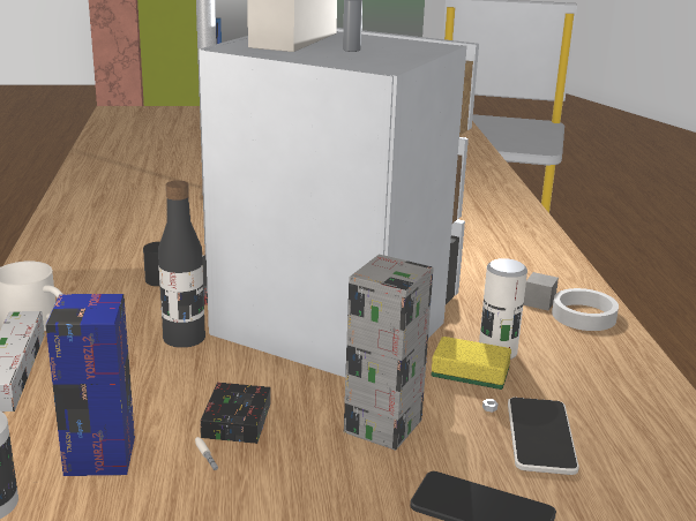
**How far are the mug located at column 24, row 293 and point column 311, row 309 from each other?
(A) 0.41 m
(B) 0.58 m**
A

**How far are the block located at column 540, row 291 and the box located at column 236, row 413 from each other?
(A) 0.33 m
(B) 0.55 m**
B

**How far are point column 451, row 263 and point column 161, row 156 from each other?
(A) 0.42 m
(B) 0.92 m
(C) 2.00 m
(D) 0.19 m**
B

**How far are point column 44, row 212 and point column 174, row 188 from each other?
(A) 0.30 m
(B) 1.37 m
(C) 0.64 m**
C

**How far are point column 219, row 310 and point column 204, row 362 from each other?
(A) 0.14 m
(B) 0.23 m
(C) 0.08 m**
C

